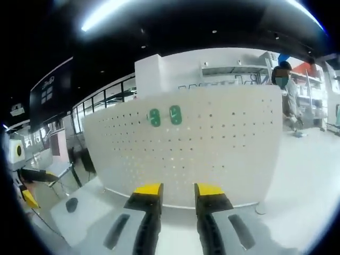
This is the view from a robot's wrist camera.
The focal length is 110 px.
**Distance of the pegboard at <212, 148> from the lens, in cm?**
25 cm

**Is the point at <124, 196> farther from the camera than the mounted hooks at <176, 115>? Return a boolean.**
True

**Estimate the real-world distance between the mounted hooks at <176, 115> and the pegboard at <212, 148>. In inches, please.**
5 in

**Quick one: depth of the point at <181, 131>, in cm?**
26 cm

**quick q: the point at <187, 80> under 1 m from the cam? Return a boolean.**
False

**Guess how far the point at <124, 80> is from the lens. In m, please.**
3.51 m

